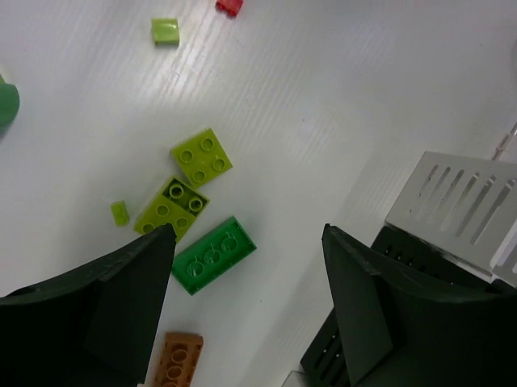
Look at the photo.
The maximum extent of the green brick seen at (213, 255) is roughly 6.4 centimeters.
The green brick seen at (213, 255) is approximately 3.4 centimeters in width.
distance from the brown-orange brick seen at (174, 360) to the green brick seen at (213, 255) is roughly 9.5 centimeters
